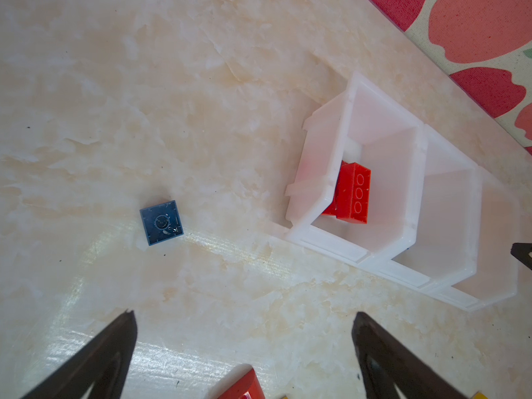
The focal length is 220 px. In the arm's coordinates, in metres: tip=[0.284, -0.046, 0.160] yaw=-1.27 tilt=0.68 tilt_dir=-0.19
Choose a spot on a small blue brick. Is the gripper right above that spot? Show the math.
Small blue brick: at (161, 222)
Going straight down, the gripper lands at: (189, 266)
Offset right in the picture ≈ -0.030 m
Offset up in the picture ≈ 0.042 m
Picture right, in the arm's axes = (cos(yaw), sin(yaw)) = (cos(-1.27), sin(-1.27)) = (0.296, -0.955)
Picture up, in the arm's axes = (-sin(yaw), cos(yaw)) = (0.955, 0.296)
Move = offset right · picture right + offset up · picture up = -0.030 · (0.296, -0.955) + 0.042 · (0.955, 0.296) = (0.031, 0.041) m
Goal = tip + move = (0.284, -0.046) + (0.031, 0.041) = (0.315, -0.005) m
Distance to move = √(0.031² + 0.041²) = 0.051 m
Lined up (within 0.02 m)? 0.051 ≥ 0.02, so no
